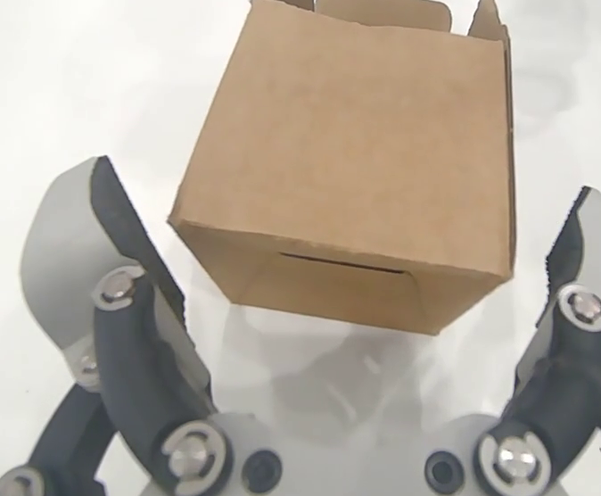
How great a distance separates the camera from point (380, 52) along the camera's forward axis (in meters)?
0.112

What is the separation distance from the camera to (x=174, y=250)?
0.184 m

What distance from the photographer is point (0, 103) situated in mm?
215

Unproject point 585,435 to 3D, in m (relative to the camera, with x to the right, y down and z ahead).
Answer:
(0.044, 0.030, 0.065)

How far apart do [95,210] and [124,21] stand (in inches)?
7.52

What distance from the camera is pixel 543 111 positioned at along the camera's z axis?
20.1 centimetres

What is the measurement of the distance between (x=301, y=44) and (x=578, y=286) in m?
0.092

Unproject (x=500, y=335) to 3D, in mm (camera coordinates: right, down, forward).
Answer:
(78, 35, 165)

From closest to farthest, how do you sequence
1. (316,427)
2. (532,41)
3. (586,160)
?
(316,427), (586,160), (532,41)

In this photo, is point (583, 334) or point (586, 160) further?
point (586, 160)

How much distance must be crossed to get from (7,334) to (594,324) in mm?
191

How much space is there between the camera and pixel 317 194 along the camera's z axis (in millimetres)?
97

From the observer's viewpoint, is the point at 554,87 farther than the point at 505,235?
Yes

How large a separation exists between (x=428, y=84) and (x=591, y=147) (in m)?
0.141

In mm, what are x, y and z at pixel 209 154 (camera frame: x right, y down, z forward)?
(-21, -22, 102)

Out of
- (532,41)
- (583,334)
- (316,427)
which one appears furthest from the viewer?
(532,41)

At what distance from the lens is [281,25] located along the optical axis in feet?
0.387

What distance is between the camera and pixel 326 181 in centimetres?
9.8

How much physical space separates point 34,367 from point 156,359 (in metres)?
0.118

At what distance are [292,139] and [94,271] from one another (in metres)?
0.049

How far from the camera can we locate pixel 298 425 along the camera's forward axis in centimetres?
15.9

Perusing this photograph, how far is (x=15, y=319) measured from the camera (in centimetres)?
17.7

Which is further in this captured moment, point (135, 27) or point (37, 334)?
point (135, 27)
